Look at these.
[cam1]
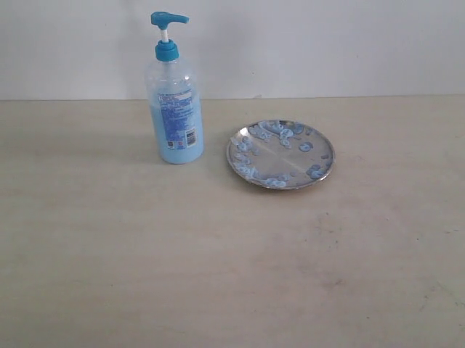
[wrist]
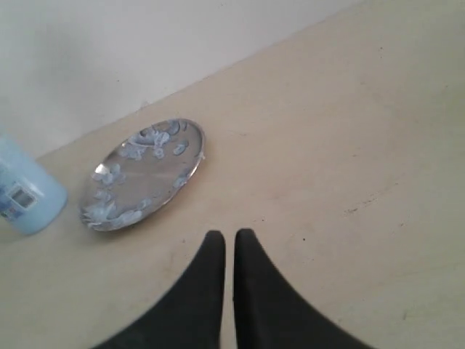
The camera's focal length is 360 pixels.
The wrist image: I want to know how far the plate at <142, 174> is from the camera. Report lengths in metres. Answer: 0.510 m
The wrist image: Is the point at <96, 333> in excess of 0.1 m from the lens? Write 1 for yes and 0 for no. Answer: 1
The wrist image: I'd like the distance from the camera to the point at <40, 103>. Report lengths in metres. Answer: 0.646 m
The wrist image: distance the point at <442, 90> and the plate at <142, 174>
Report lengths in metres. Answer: 0.380 m
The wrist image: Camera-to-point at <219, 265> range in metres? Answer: 0.091 m
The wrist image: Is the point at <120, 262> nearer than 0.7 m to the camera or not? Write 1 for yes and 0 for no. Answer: 1
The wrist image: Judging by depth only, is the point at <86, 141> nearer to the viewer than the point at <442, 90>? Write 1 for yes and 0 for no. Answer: 0
